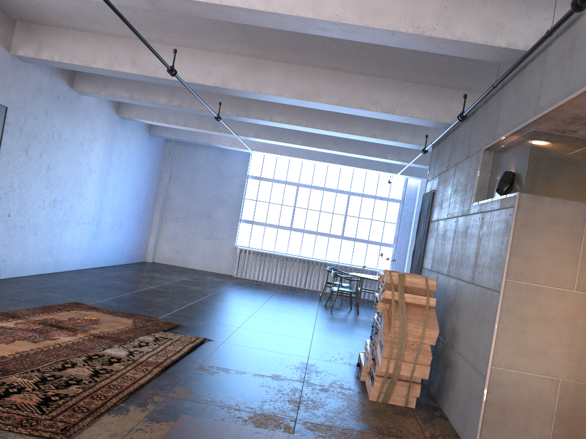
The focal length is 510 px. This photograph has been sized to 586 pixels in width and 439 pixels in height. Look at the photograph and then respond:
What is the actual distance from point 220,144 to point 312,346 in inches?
302

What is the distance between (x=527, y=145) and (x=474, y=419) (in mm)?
2338

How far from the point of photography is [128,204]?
12782 millimetres

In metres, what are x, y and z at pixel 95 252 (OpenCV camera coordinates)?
(-4.94, 0.49, 11.44)

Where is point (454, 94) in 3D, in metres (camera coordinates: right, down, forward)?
(2.02, -1.98, 7.34)

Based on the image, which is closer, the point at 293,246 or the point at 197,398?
the point at 197,398

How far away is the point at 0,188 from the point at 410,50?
6463 millimetres

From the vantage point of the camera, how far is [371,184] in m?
14.8

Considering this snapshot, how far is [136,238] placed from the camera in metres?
13.7

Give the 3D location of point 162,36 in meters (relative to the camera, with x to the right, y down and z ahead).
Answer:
(-2.16, -2.75, 7.17)

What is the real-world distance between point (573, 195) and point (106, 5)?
19.2 ft

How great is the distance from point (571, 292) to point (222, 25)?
5049mm

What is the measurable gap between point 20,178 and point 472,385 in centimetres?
767

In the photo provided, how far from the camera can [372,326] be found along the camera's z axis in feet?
19.5

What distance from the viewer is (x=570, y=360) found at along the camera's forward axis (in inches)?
157

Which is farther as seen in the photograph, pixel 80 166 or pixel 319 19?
pixel 80 166

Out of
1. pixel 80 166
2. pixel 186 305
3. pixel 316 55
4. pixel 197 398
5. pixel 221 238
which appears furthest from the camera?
pixel 221 238

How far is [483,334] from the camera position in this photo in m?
4.28

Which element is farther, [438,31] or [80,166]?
[80,166]

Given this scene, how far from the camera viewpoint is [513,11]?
4.51 meters

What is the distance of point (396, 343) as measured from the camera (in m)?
4.93

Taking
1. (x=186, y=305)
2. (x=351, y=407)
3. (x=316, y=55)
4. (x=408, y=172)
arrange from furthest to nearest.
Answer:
(x=408, y=172) > (x=186, y=305) > (x=316, y=55) > (x=351, y=407)

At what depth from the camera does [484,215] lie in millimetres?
4815
